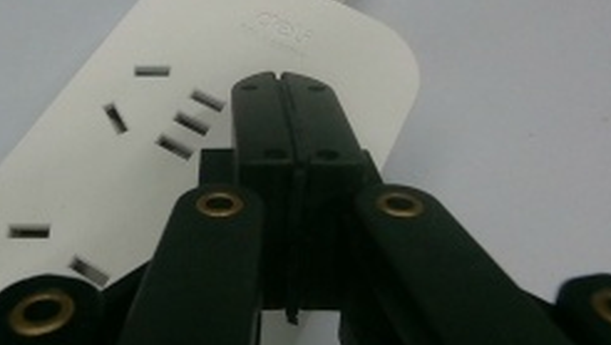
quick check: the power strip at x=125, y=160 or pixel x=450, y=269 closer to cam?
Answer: pixel x=450, y=269
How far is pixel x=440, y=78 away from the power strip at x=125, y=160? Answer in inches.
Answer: 3.9 inches
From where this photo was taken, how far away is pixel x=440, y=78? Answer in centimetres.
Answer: 16.7 centimetres
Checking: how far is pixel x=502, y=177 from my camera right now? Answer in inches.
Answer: 6.1 inches
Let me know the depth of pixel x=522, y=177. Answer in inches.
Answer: 6.1 inches
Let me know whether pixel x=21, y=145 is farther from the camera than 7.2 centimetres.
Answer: yes
